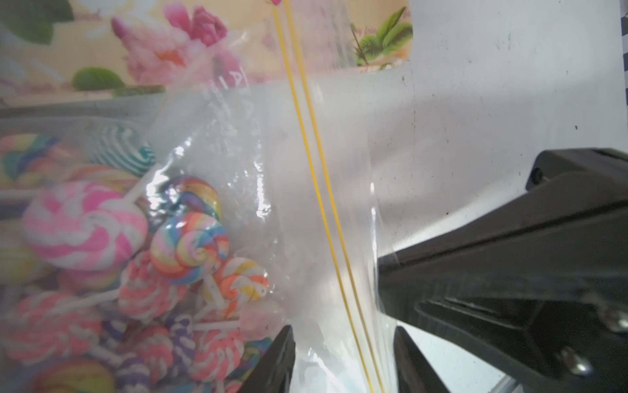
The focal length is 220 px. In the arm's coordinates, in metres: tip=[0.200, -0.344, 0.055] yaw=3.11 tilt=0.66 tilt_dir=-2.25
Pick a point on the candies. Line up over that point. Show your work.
Candies: pixel (85, 228)
Spot straight below the gripper: (297, 297)
Gap right in the image ~ -0.084 m
Gap up in the image ~ 0.042 m
Image right, in the arm's axes = (cos(yaw), sin(yaw)) = (cos(3.11), sin(3.11)) = (-1.000, 0.032)
Image up, in the arm's axes = (-sin(yaw), cos(yaw)) = (-0.032, -1.000)
Move = gap right * image right + gap up * image up = -0.084 * (-1.000, 0.032) + 0.042 * (-0.032, -1.000) = (0.083, -0.045) m
Target = tip + move = (0.200, -0.344) + (0.083, -0.045) = (0.283, -0.389) m
Length of the move = sqrt(0.083**2 + (-0.045)**2) = 0.094 m
Lined up before the move (within 0.02 m)? 0.094 >= 0.02, so no
